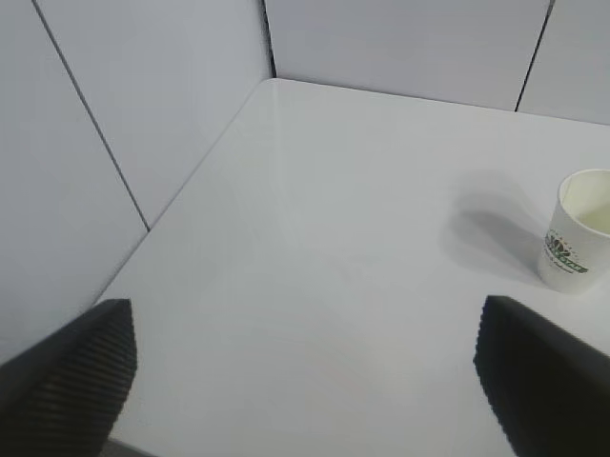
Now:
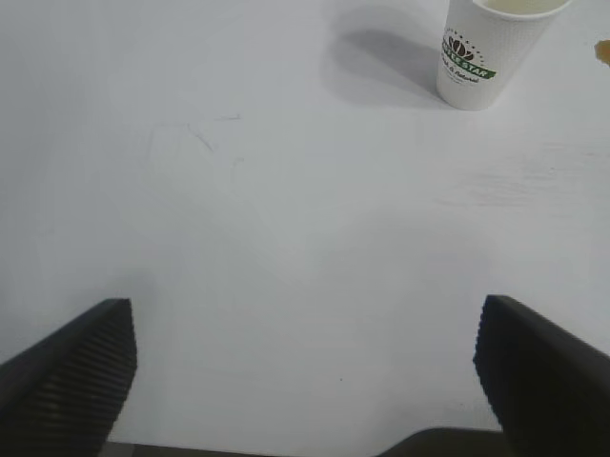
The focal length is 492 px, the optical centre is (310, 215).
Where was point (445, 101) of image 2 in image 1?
[543, 281]
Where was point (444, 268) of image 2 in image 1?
hidden
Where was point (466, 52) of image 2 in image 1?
[564, 250]
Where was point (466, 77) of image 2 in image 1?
[563, 268]
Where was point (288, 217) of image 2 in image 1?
[400, 348]
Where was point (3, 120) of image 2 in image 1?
[204, 231]
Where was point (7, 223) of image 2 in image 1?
[193, 306]
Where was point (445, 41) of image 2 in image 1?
[548, 237]
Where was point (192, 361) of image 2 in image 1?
[308, 446]
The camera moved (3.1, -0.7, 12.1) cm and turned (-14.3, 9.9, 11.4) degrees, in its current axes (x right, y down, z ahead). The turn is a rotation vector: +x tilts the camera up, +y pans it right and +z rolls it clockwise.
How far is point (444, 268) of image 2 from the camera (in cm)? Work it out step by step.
Same point in image 1: hidden, so can't triangulate
Estimated depth ≈ 35.8 cm
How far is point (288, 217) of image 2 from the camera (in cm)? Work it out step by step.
Same point in image 1: (400, 348)
Lens distortion: small
Corrected for the turn = (400, 348) rotated by (14.3, -9.9, -11.4) degrees = (324, 210)
Parallax in x = 324 - 288 = 36 px
Pixels from centre = 324 - 310 = 14 px
Depth = (focal length * move right - pixels from centre * move ahead) / parallax = (492 * 3.1 - 14 * 12.1) / 36 = (1525.2 - 169.4) / 36 = 1355.8 / 36 = 37.7 cm
